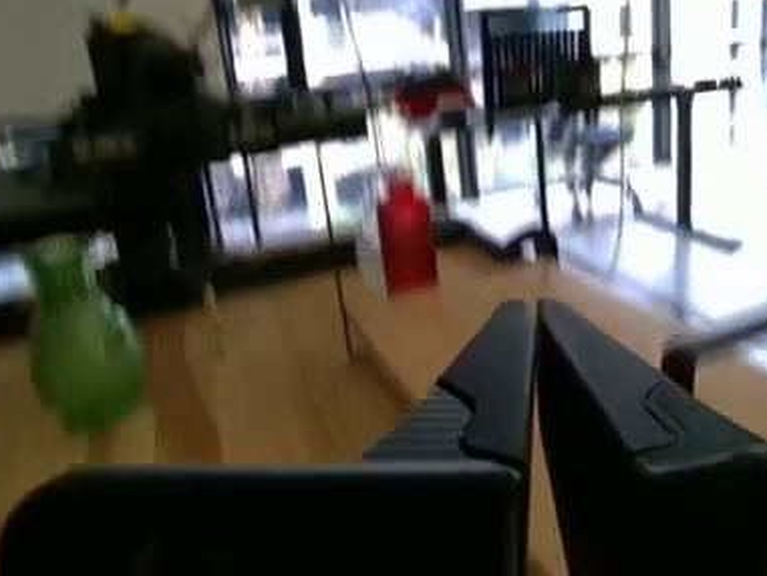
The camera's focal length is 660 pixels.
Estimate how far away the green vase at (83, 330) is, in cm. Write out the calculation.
Actual size ≈ 14.2 cm
Edges: (73, 238), (94, 431)
Apparent size = √((94 - 73)² + (431 - 238)²) = 194 px
Depth = focal length × actual size / apparent size = 660 × 14.2 / 194 = 48.3 cm
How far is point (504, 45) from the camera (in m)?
2.546
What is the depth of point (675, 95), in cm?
315.1
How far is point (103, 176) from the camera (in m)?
0.551
